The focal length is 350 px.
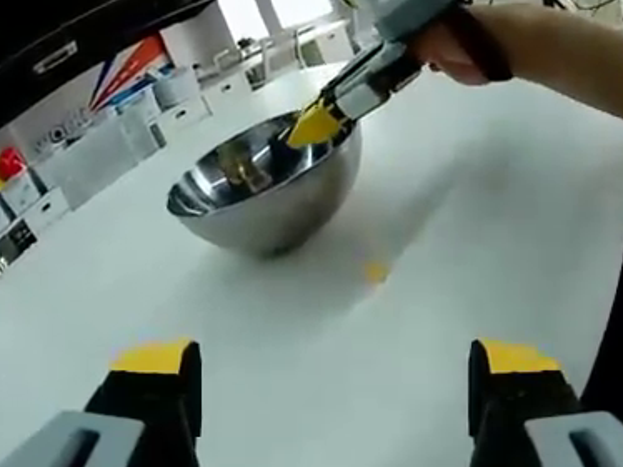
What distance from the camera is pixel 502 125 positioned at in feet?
1.185

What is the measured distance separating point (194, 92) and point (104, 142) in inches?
50.98

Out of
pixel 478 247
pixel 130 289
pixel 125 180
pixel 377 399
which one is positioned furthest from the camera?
pixel 125 180

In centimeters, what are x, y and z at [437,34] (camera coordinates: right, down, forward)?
(9.0, -14.1, 21.2)

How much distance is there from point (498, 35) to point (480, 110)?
23.2 cm

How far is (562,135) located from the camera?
29.4 centimetres

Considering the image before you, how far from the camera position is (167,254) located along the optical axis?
44.3 cm

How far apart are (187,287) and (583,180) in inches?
15.78

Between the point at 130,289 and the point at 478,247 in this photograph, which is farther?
the point at 130,289

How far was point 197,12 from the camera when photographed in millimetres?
5680

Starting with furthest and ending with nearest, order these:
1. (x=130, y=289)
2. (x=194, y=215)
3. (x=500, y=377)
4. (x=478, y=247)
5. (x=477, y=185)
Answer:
(x=130, y=289), (x=477, y=185), (x=194, y=215), (x=478, y=247), (x=500, y=377)

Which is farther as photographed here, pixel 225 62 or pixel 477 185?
pixel 225 62

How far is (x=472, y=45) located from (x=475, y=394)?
23.5 centimetres

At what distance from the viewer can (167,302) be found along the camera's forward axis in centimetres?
35.2

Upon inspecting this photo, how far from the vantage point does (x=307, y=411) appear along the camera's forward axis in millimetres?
199

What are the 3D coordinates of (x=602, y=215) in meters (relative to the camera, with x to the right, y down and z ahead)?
(0.218, -0.003, 0.200)

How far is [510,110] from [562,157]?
0.463ft

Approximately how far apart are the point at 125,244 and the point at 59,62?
6627 mm

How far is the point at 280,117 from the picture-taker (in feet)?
1.298

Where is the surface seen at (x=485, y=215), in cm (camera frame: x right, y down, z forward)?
(14.3, -1.1, 26.6)

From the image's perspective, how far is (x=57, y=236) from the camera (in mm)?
812

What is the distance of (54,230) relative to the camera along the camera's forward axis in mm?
886
